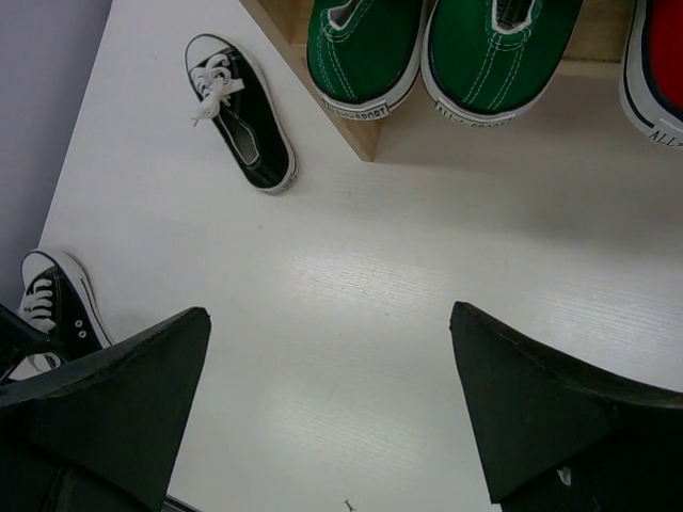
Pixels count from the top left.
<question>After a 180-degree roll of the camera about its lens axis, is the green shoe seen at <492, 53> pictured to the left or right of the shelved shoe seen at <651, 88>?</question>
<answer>right</answer>
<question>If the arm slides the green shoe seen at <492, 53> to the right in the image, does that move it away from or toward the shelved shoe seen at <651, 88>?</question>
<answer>toward</answer>
